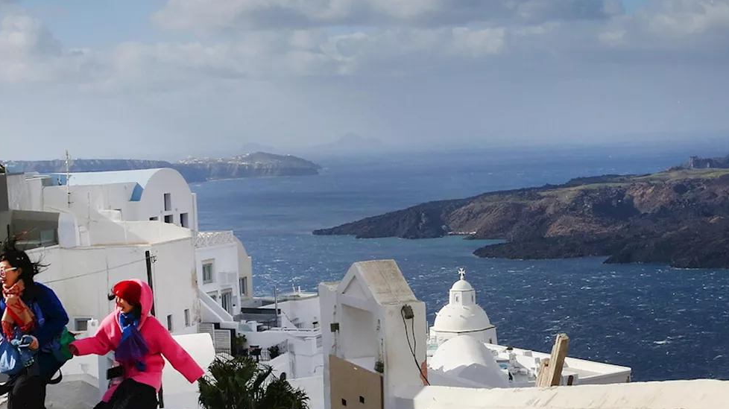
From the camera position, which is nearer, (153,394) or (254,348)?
(153,394)

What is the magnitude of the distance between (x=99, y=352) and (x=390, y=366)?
4081mm

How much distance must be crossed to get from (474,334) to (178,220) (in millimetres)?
12922

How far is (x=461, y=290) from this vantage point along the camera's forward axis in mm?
46426

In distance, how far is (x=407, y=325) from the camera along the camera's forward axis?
10024mm

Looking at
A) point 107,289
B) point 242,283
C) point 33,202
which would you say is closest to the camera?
point 107,289

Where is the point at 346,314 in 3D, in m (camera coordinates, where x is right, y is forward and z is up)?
(-0.18, 10.83, -1.06)

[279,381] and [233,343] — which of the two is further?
[233,343]

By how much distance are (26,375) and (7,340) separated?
240 mm

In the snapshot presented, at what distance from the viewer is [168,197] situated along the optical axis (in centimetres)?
4421

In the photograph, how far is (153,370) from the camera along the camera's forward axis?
639cm

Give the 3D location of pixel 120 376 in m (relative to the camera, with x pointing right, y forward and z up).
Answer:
(-1.40, 6.41, -0.99)

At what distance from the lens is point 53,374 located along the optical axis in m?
6.74

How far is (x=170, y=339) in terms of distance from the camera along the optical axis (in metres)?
6.34

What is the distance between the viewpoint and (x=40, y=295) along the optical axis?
660cm

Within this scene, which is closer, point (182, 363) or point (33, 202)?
point (182, 363)

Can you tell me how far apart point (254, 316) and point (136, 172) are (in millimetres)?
7985

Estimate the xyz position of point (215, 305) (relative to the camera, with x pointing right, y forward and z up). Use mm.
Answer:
(-4843, 36478, -3302)

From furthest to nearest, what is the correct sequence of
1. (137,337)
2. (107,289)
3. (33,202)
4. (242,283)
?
1. (242,283)
2. (33,202)
3. (107,289)
4. (137,337)

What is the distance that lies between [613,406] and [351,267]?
5257mm

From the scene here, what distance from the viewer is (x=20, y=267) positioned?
6571 millimetres

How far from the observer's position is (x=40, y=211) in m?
31.1

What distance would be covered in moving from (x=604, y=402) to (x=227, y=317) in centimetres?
3103
